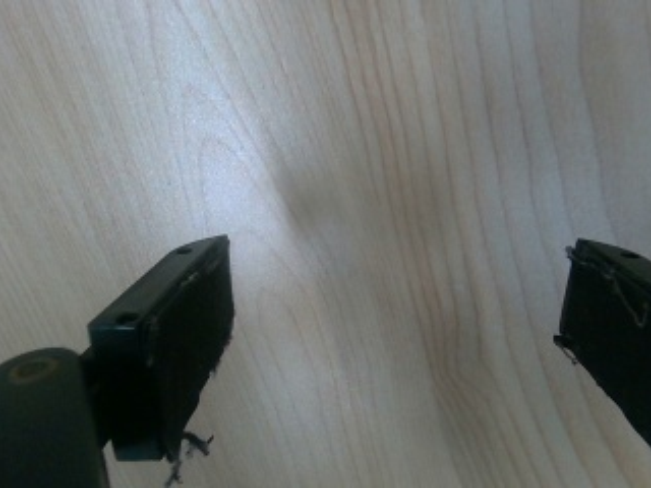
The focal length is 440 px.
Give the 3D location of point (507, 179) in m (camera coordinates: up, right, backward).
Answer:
(0.020, 0.056, -0.132)

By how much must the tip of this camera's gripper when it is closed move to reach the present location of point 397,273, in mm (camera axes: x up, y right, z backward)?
(-3, 8, -31)

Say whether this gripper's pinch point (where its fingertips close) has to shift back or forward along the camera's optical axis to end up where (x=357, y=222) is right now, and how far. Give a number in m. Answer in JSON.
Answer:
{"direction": "forward", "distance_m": 0.027}

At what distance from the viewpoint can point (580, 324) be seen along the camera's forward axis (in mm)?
91

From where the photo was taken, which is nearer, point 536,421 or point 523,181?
point 523,181

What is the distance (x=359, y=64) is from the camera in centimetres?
12.7

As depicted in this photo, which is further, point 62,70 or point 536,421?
point 536,421

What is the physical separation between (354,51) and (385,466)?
14.3cm

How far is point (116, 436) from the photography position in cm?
7.0

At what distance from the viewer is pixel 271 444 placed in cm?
16.3

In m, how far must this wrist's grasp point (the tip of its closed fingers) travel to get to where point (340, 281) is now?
0.04

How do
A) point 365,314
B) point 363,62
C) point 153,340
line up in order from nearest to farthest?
1. point 153,340
2. point 363,62
3. point 365,314

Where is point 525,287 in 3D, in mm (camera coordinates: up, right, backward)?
(-14, 66, -141)

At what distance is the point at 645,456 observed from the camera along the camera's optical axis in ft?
0.51

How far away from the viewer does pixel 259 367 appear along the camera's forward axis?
15.5cm

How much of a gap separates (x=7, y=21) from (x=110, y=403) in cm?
12.2

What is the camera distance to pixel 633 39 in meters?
0.12

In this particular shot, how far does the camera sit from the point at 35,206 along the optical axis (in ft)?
0.47

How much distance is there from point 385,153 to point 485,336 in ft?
0.23

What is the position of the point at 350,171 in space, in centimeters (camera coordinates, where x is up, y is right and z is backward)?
(2.2, 0.8, -13.5)

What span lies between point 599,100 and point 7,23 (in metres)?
0.17

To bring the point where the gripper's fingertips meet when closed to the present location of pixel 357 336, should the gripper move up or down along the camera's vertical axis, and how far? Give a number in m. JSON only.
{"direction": "down", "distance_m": 0.025}

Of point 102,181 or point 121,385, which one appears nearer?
point 121,385

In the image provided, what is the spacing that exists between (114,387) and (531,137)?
12.3cm

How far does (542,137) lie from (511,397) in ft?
0.29

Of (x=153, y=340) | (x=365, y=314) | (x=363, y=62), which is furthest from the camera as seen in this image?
(x=365, y=314)

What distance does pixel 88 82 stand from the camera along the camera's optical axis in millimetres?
134
